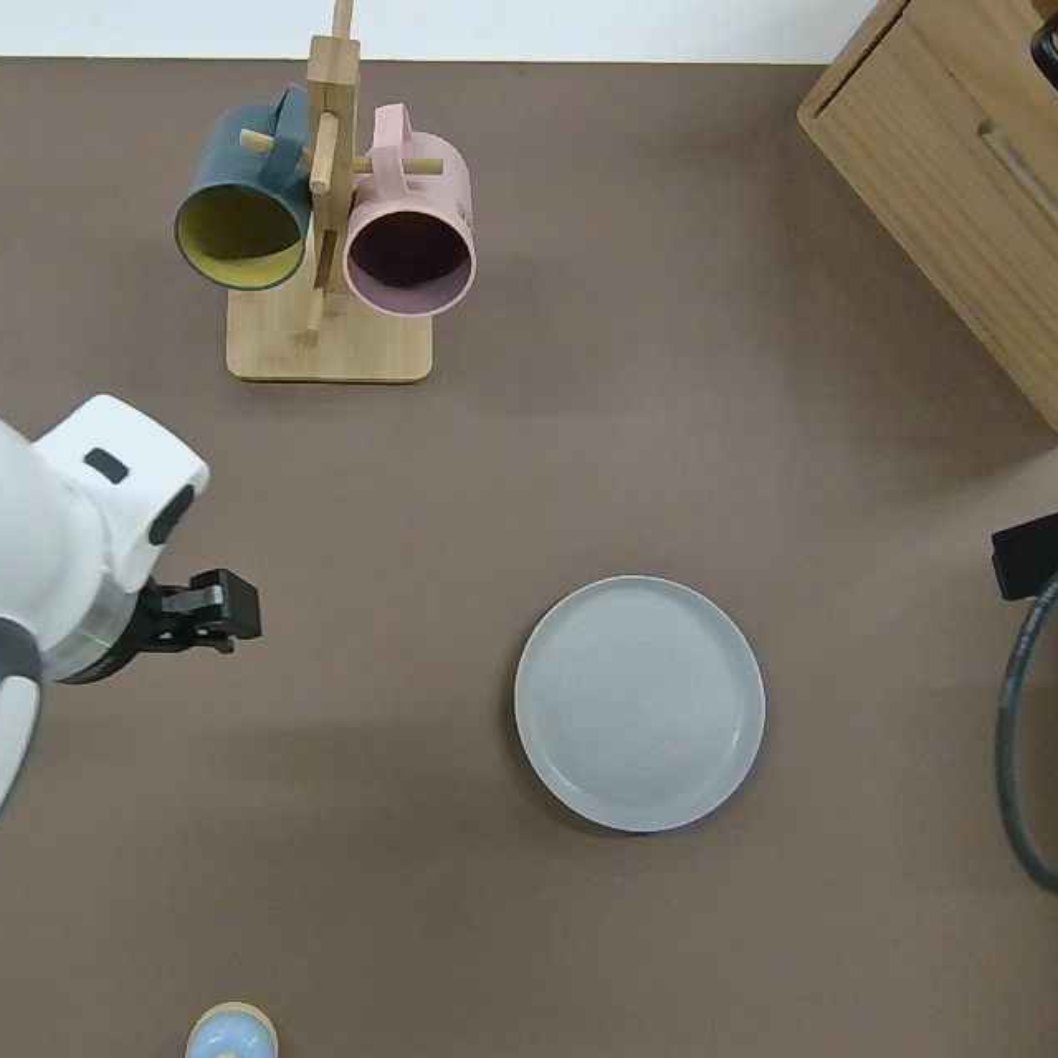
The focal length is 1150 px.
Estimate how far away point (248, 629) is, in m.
0.610
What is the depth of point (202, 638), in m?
0.618
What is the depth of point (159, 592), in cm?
57.1
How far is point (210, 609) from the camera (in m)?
0.574
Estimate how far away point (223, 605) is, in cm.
57.6
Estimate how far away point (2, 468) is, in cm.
38.4
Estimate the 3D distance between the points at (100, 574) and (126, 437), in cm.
6.9
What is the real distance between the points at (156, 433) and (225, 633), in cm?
15.7
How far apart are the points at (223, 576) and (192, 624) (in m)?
0.047
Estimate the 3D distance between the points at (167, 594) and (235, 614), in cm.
3.6
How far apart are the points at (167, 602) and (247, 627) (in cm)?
4.7
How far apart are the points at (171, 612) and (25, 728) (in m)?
0.174
